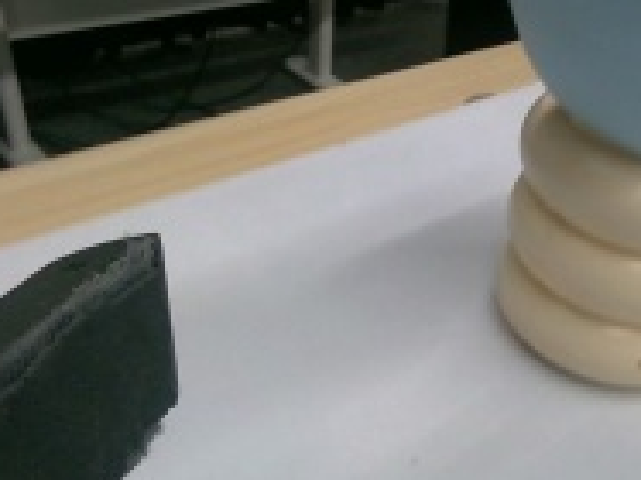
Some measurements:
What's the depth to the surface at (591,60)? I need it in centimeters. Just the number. 20.3
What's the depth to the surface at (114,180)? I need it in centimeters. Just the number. 43.2
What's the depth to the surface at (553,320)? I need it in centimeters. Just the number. 27.6
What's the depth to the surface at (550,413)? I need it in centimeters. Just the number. 27.4
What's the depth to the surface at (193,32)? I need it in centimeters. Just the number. 215.7
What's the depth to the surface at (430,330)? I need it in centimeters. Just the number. 31.0
